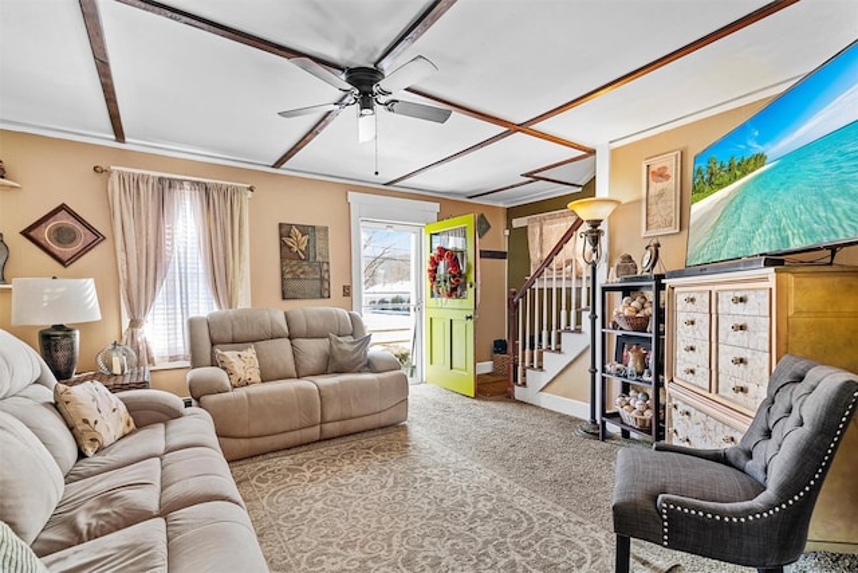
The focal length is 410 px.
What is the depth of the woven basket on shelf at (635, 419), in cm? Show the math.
Edges: (618, 413), (652, 419)
Actual size ≈ 25.7 cm
Size in the image = √((652 − 618)² + (419 − 413)²) = 35 px
Depth = focal length × actual size / size in the image = 410 × 25.7 / 35 = 301.1 cm
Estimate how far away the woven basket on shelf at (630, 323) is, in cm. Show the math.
Edges: (615, 321), (648, 324)
Actual size ≈ 25.1 cm
Size in the image = √((648 − 615)² + (324 − 321)²) = 33 px
Depth = focal length × actual size / size in the image = 410 × 25.1 / 33 = 311.8 cm
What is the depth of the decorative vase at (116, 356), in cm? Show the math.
Edges: (96, 358), (137, 359)
Actual size ≈ 31.4 cm
Size in the image = √((137 − 96)² + (359 − 358)²) = 41 px
Depth = focal length × actual size / size in the image = 410 × 31.4 / 41 = 314.0 cm
